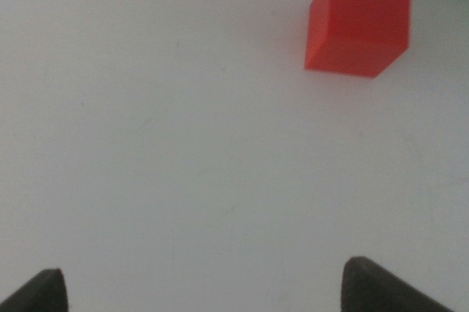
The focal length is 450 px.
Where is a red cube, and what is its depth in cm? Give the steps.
Pixel: (359, 36)
Endpoints: (307, 39), (409, 39)
Span in the image = 409 - 307 = 102 px
Real span ≈ 6.4 cm
Distance from the camera = focal length * real span / span in the image = 450 * 6.4 / 102 = 28.2 cm
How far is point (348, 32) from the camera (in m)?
0.265
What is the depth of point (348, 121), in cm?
31.6
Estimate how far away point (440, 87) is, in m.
0.322
